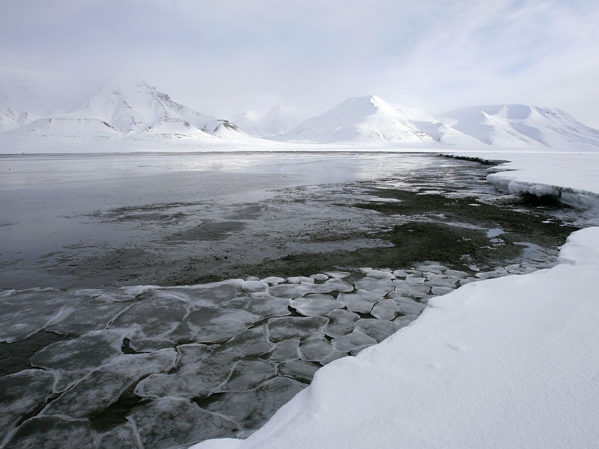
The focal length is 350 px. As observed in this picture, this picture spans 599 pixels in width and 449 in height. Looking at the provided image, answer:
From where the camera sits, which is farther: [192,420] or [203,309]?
[203,309]

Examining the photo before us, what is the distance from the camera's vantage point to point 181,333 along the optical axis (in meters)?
3.46

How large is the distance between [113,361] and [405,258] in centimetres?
423

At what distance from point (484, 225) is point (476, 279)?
3758mm

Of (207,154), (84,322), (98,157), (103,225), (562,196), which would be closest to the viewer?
(84,322)

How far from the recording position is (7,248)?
20.9 ft

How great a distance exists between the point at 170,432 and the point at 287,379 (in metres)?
0.89

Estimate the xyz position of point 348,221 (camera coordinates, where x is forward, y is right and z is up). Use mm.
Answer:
(8284, 1169, 60)

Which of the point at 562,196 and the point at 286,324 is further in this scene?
the point at 562,196

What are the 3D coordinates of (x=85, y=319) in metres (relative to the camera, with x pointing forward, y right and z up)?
(3.77, -2.26, -1.01)

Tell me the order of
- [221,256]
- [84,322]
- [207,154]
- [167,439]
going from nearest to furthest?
1. [167,439]
2. [84,322]
3. [221,256]
4. [207,154]

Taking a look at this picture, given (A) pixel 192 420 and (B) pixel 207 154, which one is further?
(B) pixel 207 154

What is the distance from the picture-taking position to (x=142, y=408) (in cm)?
247

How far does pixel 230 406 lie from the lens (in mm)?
2488

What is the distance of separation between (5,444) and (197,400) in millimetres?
1130

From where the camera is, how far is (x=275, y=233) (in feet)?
23.9

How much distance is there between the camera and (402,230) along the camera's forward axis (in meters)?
7.45

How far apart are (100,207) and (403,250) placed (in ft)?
28.5

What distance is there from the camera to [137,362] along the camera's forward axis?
9.88 feet

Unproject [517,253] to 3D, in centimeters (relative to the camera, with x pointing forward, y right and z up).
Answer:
(572, 362, -47)

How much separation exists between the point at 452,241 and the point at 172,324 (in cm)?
515

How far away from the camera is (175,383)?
108 inches

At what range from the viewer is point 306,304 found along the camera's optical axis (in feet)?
13.4
